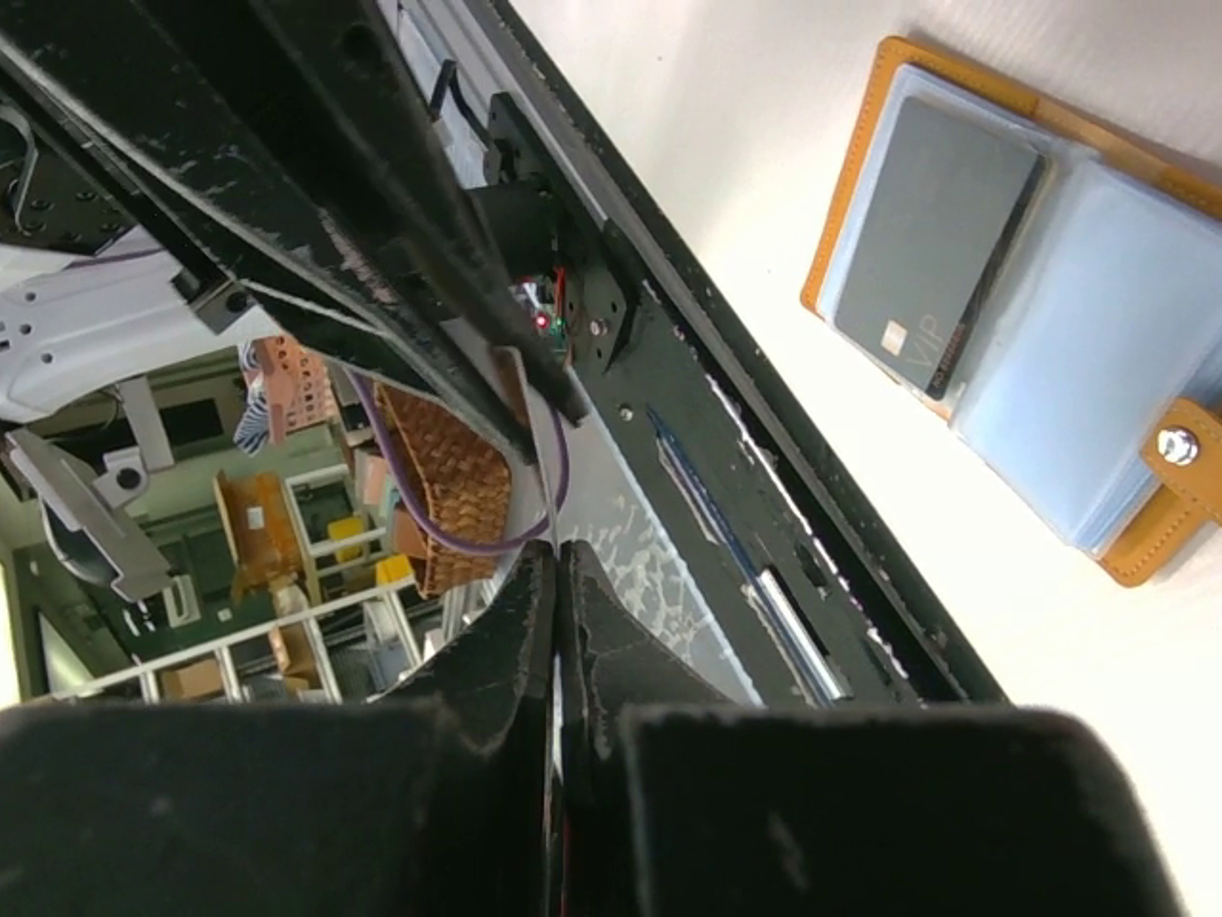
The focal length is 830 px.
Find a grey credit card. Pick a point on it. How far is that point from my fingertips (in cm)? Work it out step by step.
Where the fingertips would meet: pixel (555, 554), depth ≈ 15.0 cm
Grey credit card: pixel (959, 172), depth ≈ 25.1 cm
Ahead = object depth − fingertip depth = 25.1 − 15.0 = 10.1 cm
Right of the fingertips ≈ 12.2 cm
Down from the fingertips ≈ -10.5 cm
Total distance = √(ahead² + right² + down²) = √(10.1² + 12.2² + (-10.5)²) = 19.0 cm
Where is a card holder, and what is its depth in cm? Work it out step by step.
Position in the image: (1150, 381)
Edges: (1000, 472), (1158, 158)
Apparent size = √((1158 − 1000)² + (472 − 158)²) = 352 px
Physical size ≈ 9.6 cm
Depth = focal length × physical size / apparent size = 830 × 9.6 / 352 = 22.6 cm
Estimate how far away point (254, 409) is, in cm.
96.8
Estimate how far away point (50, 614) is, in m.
3.94
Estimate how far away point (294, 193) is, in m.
0.15
